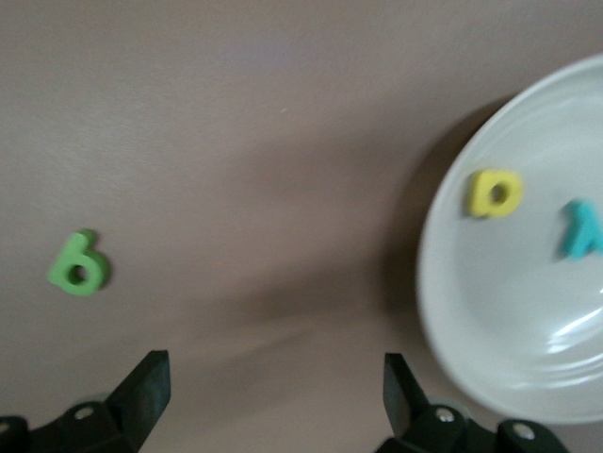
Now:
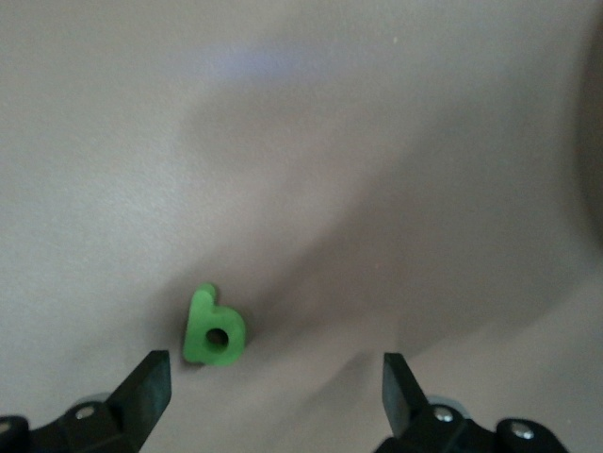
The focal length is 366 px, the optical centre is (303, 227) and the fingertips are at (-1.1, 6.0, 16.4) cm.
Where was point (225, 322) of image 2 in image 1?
[91, 264]
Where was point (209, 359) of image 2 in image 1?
[65, 286]
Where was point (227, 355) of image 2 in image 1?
[82, 288]
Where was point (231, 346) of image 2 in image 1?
[88, 283]
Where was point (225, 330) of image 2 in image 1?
[88, 270]
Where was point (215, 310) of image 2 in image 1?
[86, 252]
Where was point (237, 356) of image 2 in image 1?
[89, 292]
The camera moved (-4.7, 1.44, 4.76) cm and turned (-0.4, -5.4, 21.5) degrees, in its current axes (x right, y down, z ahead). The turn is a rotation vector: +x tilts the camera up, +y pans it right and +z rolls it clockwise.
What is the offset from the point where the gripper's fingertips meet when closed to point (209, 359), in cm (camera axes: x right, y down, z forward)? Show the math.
Same point in image 1: (65, 286)
Lens distortion: small
Without the rotation = (65, 286) rotated by (0.4, 5.4, -21.5) degrees = (146, 353)
Parallax in x = 146 − 209 = -63 px
Pixels from centre = 146 − 303 = -157 px
Depth = (focal length × move right − pixels from centre × move ahead) / parallax = (366 × (-4.7) − (-157) × 4.76) / (-63) = (-1720.2 − (-747.32)) / (-63) = -972.88 / (-63) = 15.4 cm
Right of the camera = (x − centre x) × depth / focal length = (209 − 303) × 15.4 / 366 = -4.0 cm
Down from the camera = (y − centre y) × depth / focal length = (359 − 227) × 15.4 / 366 = 5.6 cm
Offset = (right, down, depth) − fingertips = (-4.0, 5.6, 15.4) − (-1.1, 6.0, 16.4) = (-2.9, -0.4, -1.0) cm
If I closed now, would that point be between the fingertips? maybe
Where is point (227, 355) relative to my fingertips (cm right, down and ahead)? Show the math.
Same point in image 1: (82, 288)
Lens distortion: small
Without the rotation = (82, 288) rotated by (0.4, 5.4, -21.5) degrees = (161, 350)
Parallax in x = 161 − 227 = -66 px
Pixels from centre = 161 − 303 = -142 px
Depth = (focal length × move right − pixels from centre × move ahead) / parallax = (366 × (-4.7) − (-142) × 4.76) / (-66) = (-1720.2 − (-675.92)) / (-66) = -1044.28 / (-66) = 15.8 cm
Right of the camera = (x − centre x) × depth / focal length = (227 − 303) × 15.8 / 366 = -3.3 cm
Down from the camera = (y − centre y) × depth / focal length = (355 − 227) × 15.8 / 366 = 5.5 cm
Offset = (right, down, depth) − fingertips = (-3.3, 5.5, 15.8) − (-1.1, 6.0, 16.4) = (-2.2, -0.5, -0.6) cm
If I closed now, would that point be between the fingertips? maybe
